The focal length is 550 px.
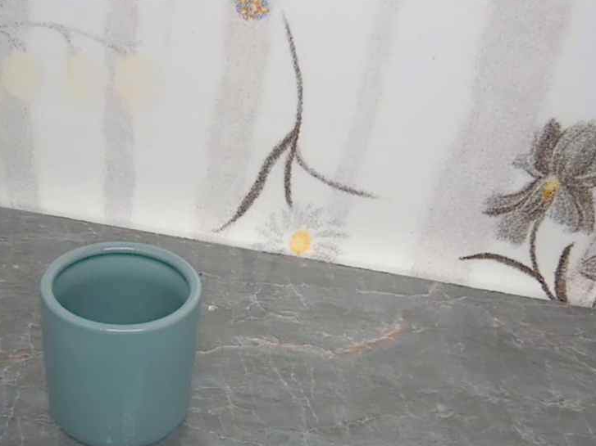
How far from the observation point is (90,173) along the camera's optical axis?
1.592 ft

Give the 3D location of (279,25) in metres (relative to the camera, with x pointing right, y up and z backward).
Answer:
(-0.019, 0.138, -0.452)

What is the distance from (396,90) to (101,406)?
0.336 meters

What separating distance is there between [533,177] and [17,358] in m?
0.415

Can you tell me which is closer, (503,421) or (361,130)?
(503,421)

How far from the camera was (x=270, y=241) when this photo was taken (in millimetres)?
512

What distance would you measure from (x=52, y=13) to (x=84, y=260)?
10.24 inches

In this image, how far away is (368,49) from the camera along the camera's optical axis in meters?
0.462

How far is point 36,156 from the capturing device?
479 mm

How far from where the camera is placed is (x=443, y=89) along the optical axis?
1.556 ft

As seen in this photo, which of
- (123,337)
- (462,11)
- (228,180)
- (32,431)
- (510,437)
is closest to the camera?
(123,337)

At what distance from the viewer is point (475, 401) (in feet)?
1.138

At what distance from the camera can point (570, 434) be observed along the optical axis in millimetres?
339

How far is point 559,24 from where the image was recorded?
462 millimetres

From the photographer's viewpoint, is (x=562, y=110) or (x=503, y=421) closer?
(x=503, y=421)

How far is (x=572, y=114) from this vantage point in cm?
48.4

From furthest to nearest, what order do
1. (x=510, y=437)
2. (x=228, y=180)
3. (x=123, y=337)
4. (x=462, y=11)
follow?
1. (x=228, y=180)
2. (x=462, y=11)
3. (x=510, y=437)
4. (x=123, y=337)

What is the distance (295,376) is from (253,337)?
0.041 metres

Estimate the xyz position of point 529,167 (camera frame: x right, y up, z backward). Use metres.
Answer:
(0.176, 0.036, -0.496)

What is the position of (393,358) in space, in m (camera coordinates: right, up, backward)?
(0.059, -0.084, -0.370)

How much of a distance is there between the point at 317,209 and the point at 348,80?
0.101 metres

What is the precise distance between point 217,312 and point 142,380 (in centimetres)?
14.4

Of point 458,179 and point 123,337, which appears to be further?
point 458,179
